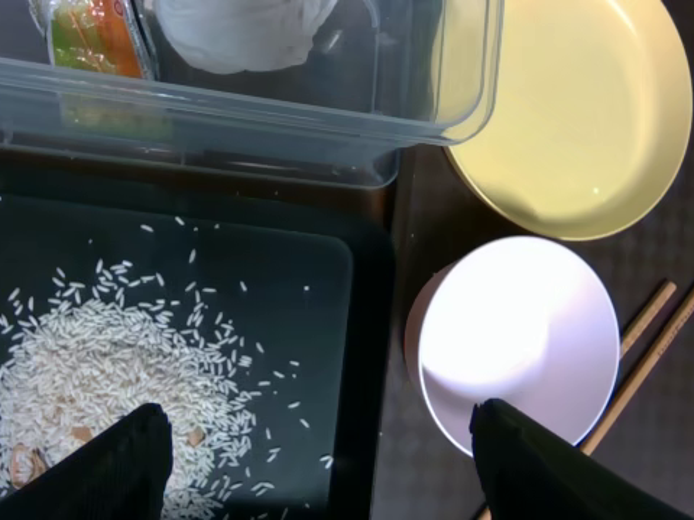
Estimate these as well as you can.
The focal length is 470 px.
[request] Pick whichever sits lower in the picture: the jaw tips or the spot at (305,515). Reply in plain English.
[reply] The spot at (305,515) is lower in the picture.
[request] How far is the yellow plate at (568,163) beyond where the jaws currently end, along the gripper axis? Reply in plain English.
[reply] The forward offset of the yellow plate at (568,163) from the gripper's fingertips along the gripper's pointing direction is 9.0 inches.
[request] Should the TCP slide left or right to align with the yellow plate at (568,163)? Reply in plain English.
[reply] The yellow plate at (568,163) lies to the gripper's right.
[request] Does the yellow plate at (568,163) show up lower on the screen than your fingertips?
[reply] No.
